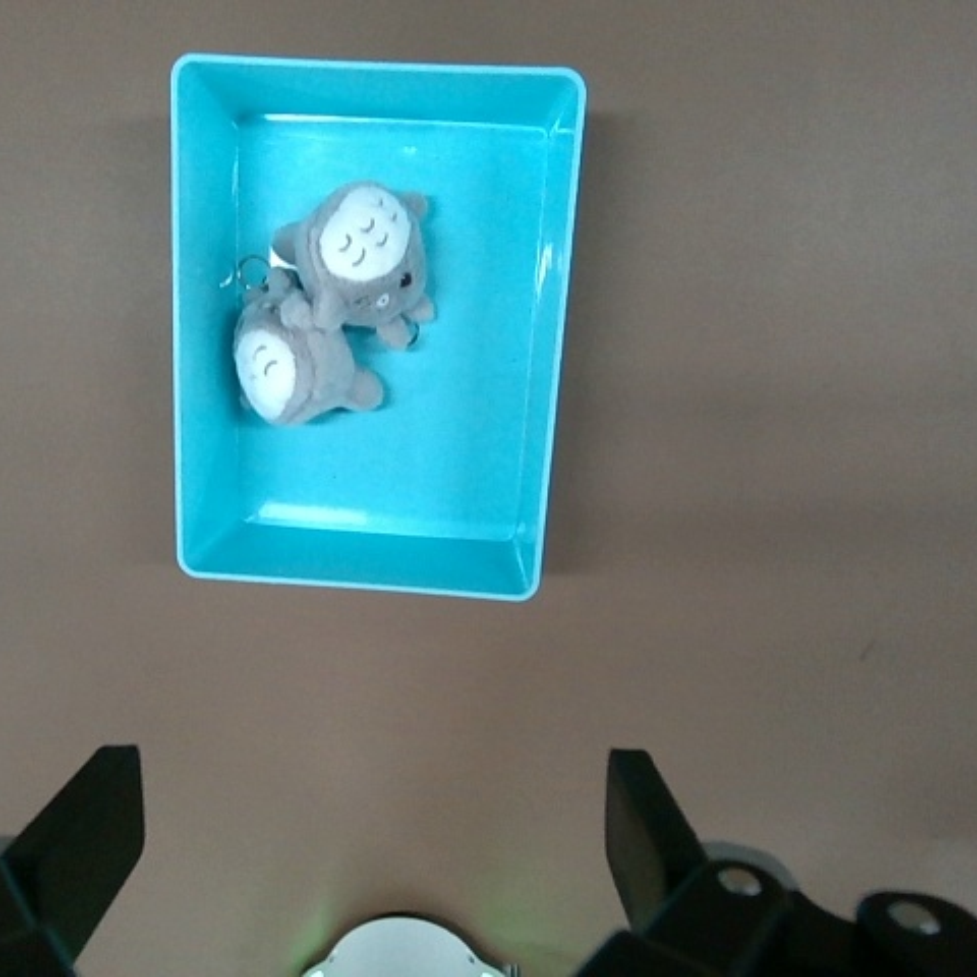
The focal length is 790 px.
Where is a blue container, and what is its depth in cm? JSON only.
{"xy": [420, 493], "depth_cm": 61.0}
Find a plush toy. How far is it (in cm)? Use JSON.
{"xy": [357, 253], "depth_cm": 50.4}
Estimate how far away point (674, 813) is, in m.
0.126
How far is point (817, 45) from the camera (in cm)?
52.2
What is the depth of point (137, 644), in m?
0.653
